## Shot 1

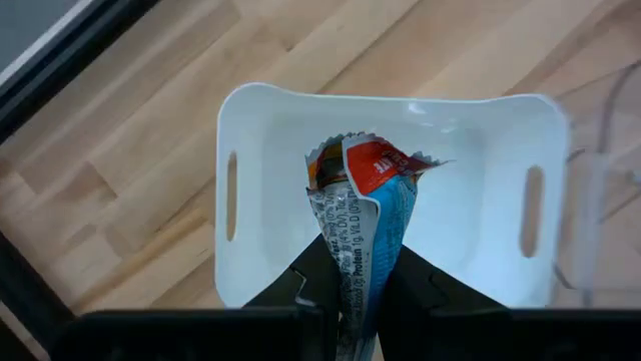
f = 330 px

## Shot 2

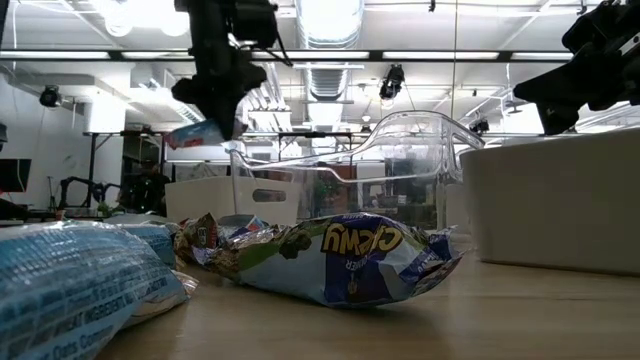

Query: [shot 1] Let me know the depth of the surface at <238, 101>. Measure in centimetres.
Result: 18.5 cm.
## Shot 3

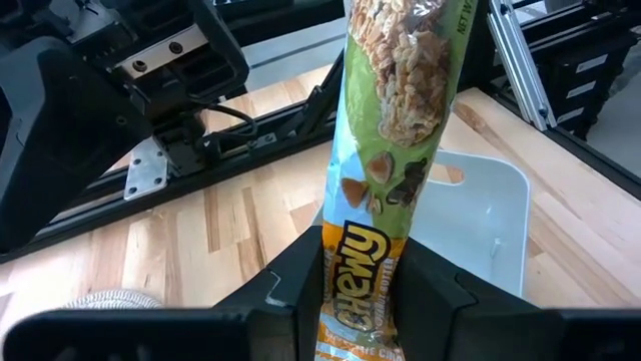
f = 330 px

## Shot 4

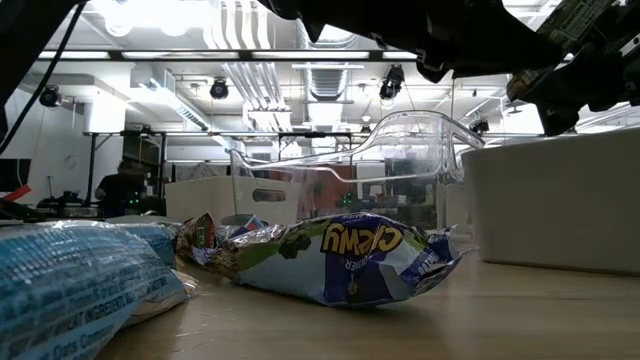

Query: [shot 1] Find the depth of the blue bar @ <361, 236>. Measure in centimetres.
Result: 7.0 cm.
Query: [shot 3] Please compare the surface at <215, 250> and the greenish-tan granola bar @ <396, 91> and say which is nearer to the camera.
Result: The greenish-tan granola bar @ <396, 91>.
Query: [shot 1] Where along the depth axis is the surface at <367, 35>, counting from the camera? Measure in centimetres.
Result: 25.5 cm.
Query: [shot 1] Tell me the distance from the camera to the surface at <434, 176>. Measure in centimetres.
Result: 26.0 cm.
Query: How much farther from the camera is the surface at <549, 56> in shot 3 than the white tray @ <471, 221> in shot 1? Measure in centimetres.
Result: 15.2 cm.
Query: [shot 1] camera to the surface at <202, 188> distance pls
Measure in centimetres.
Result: 27.2 cm.
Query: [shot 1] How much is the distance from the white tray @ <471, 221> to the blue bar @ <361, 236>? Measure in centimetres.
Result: 22.3 cm.
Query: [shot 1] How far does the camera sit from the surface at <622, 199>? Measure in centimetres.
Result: 25.7 cm.
